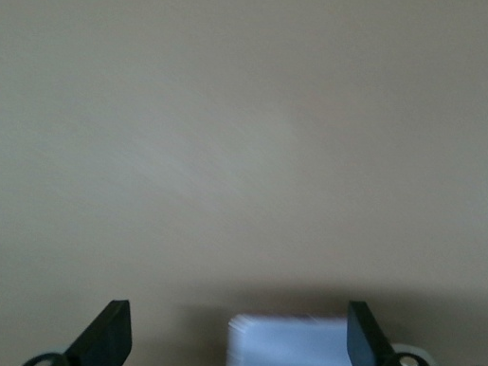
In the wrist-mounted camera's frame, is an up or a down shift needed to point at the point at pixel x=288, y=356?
down
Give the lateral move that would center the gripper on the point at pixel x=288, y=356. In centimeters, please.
right: 2.3 cm
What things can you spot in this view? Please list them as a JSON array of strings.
["two black gripper fingers", "blurry pale bluish-white object", "plain greyish-beige surface"]
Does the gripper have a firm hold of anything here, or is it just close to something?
Nothing clearly gripped, just close to something
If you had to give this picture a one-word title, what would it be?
Beige
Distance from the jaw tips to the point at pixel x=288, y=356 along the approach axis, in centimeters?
around 1.8 cm
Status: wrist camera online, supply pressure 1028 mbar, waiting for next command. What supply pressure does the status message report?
The reported supply pressure is 1028 mbar.
